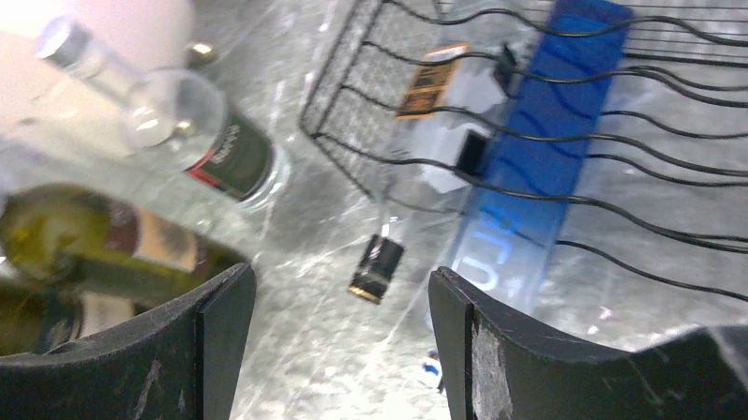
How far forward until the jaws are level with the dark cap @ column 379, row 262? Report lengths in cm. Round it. About 9 cm.
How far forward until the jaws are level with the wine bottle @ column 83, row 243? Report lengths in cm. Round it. About 8 cm.
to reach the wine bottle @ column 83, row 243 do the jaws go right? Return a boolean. False
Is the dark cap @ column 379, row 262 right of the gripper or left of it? Right.
